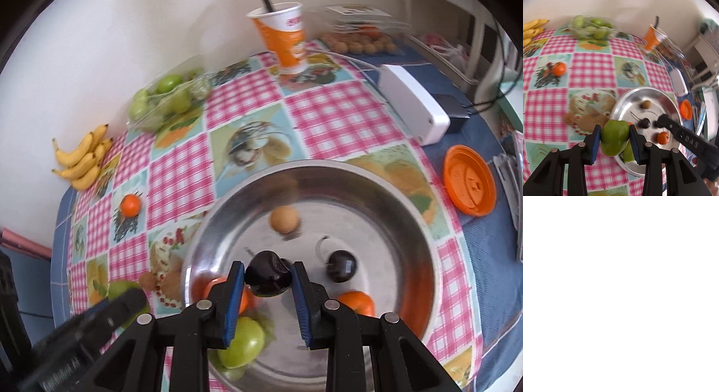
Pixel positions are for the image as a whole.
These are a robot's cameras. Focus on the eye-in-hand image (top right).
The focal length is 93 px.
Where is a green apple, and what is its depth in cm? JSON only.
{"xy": [615, 139], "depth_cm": 10.2}
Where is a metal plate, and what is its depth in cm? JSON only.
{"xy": [671, 105], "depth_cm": 24.7}
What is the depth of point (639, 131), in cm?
22.0
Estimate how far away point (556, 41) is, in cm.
23.2
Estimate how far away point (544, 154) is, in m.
0.14
